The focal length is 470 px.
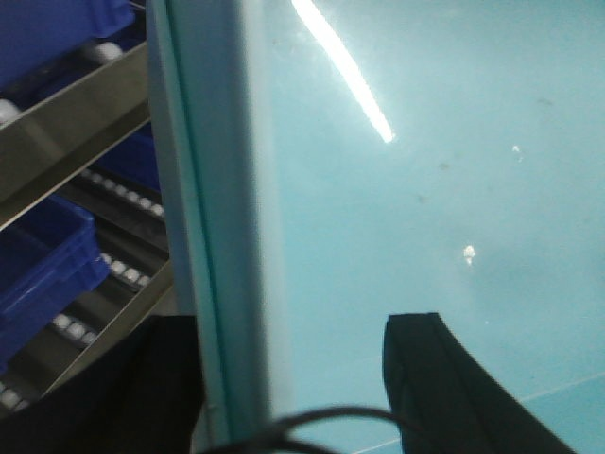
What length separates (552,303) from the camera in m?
0.235

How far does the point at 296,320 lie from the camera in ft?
0.661

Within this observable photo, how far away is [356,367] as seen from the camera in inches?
8.09

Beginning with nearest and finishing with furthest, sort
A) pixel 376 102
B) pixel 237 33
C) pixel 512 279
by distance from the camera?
pixel 237 33
pixel 376 102
pixel 512 279

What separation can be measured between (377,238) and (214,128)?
0.408 feet

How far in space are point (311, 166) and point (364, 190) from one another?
0.027 metres

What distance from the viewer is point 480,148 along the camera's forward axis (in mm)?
224

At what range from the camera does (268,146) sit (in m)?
0.092

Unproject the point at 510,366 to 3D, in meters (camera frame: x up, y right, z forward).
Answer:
(-0.079, 0.107, 0.232)

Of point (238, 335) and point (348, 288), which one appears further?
point (348, 288)

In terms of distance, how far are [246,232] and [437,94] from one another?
153 mm

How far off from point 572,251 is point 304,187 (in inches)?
5.90

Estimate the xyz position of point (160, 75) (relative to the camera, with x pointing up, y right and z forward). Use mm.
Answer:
(32, -32, 115)

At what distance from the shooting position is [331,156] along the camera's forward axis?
192 mm

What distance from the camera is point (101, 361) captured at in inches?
3.35

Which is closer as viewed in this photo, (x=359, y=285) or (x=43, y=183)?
(x=359, y=285)

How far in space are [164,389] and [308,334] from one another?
0.127m

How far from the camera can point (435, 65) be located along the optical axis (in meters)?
0.210

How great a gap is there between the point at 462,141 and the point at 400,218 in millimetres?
49

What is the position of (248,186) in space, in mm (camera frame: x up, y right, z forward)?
(4, -8, 88)

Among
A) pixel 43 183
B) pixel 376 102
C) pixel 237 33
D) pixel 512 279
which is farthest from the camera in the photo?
pixel 43 183

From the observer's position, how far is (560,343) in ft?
0.784
